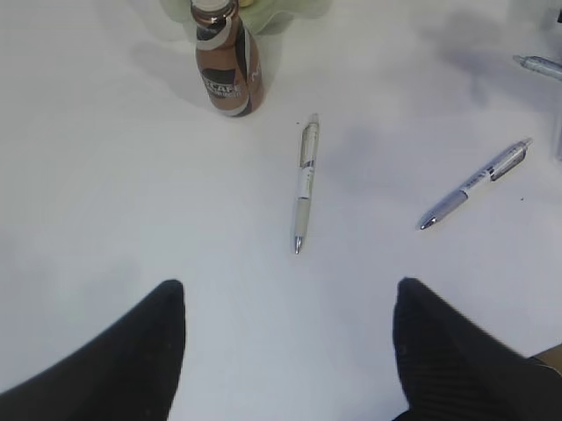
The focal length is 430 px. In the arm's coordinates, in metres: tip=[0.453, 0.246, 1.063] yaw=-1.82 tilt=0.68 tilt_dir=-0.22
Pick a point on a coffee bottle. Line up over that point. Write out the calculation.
Coffee bottle: at (226, 48)
Spot straight below the gripper: (291, 326)
Error right in the image: about -0.053 m
Error up in the image: about 0.218 m
Image right, in the arm's axes = (cos(yaw), sin(yaw)) = (cos(-1.82), sin(-1.82)) = (-0.247, -0.969)
Image up, in the arm's axes = (-sin(yaw), cos(yaw)) = (0.969, -0.247)
Move = error right * image right + error up * image up = -0.053 * (-0.247, -0.969) + 0.218 * (0.969, -0.247) = (0.224, -0.002) m
Target = tip + move = (0.453, 0.246) + (0.224, -0.002) = (0.677, 0.244) m
Length of the move = sqrt(0.224^2 + (-0.002)^2) = 0.224 m
Lined up before the move (within 0.02 m)? 0.224 >= 0.02, so no
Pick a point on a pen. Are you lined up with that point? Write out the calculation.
Pen: at (506, 161)
Spot straight below the gripper: (291, 326)
Error right in the image: about 0.209 m
Error up in the image: about 0.155 m
Image right, in the arm's axes = (cos(yaw), sin(yaw)) = (cos(-1.82), sin(-1.82)) = (-0.247, -0.969)
Image up, in the arm's axes = (-sin(yaw), cos(yaw)) = (0.969, -0.247)
Move = error right * image right + error up * image up = 0.209 * (-0.247, -0.969) + 0.155 * (0.969, -0.247) = (0.099, -0.241) m
Target = tip + move = (0.453, 0.246) + (0.099, -0.241) = (0.552, 0.005) m
Length of the move = sqrt(0.099^2 + (-0.241)^2) = 0.261 m
Lined up (within 0.02 m)? 0.261 >= 0.02, so no
